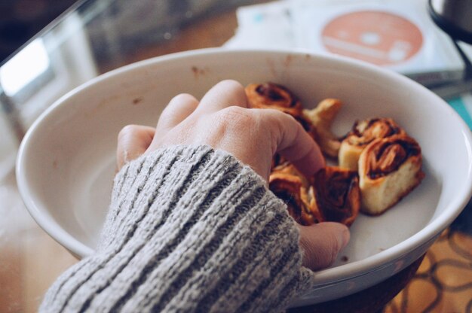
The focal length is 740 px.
Before I go further, how long is the swirl pastry at column 388, row 172? Tell me briefly. Roughly 1.8 inches at its longest.
Is the swirl pastry at column 388, row 172 small enough across to fit a 0.6 inches opening? No.
Tell me the distance from the viewpoint to the swirl pastry at column 388, row 172. Tell me briefly. Depth: 15.1 inches.
